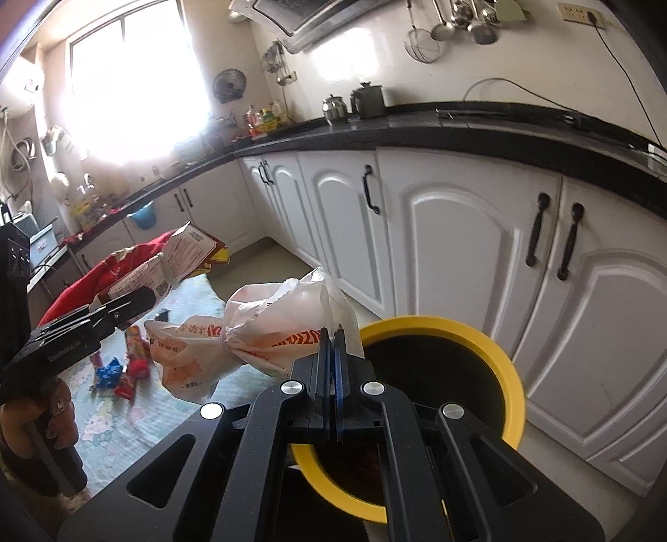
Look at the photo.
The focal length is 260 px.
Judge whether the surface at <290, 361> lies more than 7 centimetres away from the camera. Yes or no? Yes.
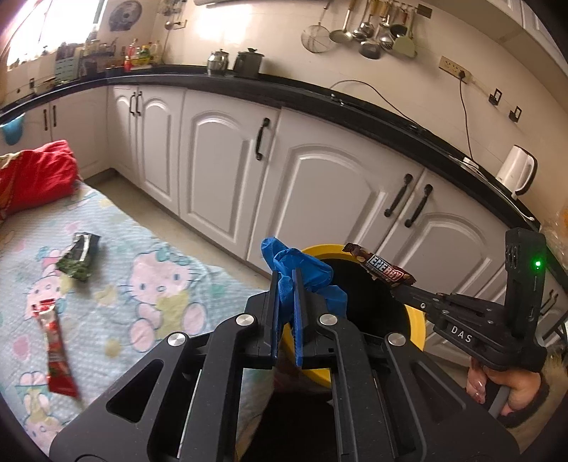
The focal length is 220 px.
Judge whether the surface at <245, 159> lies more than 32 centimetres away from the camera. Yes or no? Yes.
